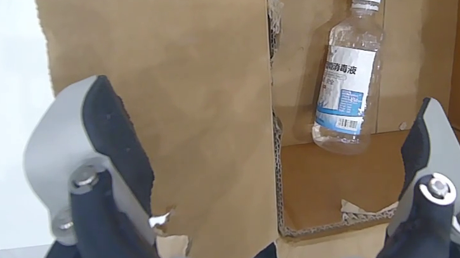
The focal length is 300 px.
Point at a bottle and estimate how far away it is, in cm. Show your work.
Position in the image: (341, 128)
Endpoints: (325, 65), (377, 75)
Size in the image = sqrt((377 - 325)^2 + (75 - 65)^2) = 53 px
Physical size: about 5.6 cm
Distance = focal length * physical size / size in the image = 300 * 5.6 / 53 = 31.7 cm
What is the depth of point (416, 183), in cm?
8.6
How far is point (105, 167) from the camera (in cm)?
8.5
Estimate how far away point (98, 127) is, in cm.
9.4
